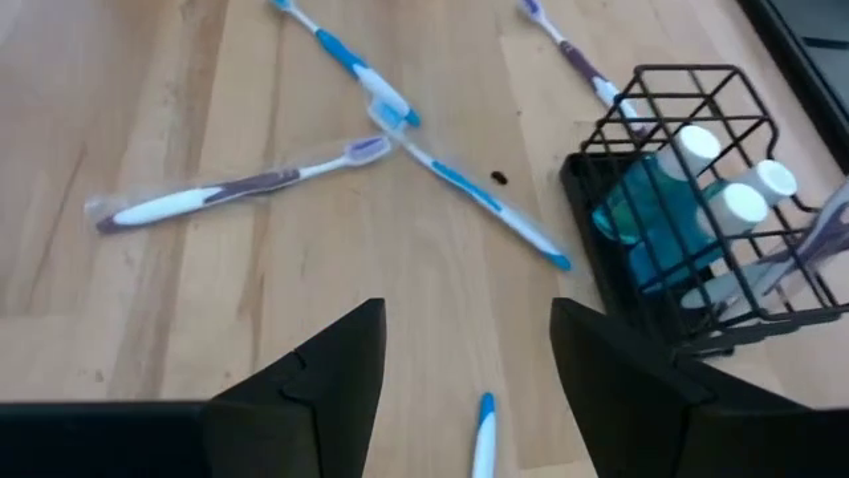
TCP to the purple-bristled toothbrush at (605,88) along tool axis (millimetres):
299
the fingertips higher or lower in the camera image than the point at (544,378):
higher
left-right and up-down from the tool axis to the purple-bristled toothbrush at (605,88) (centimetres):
right by 14, then up by 5
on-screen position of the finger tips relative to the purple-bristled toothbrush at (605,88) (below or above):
below
